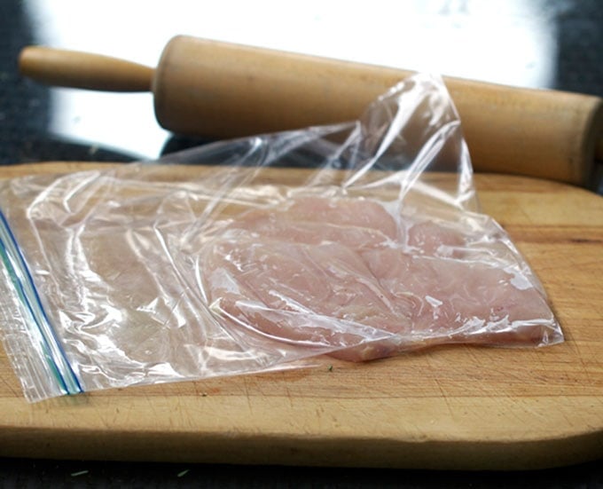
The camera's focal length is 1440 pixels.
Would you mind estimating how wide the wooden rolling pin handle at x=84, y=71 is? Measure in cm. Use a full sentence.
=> Measured across, the wooden rolling pin handle at x=84, y=71 comes to 2.3 cm.
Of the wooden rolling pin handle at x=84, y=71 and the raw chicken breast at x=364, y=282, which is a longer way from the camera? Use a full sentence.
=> As for the wooden rolling pin handle at x=84, y=71 and the raw chicken breast at x=364, y=282, the farther away is the wooden rolling pin handle.
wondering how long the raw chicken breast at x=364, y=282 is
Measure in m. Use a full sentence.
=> In the real world, the longest dimension of the raw chicken breast at x=364, y=282 is about 0.197 m.
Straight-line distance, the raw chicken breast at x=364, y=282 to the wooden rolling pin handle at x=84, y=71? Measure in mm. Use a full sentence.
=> distance from the raw chicken breast at x=364, y=282 to the wooden rolling pin handle at x=84, y=71 is roughly 286 mm
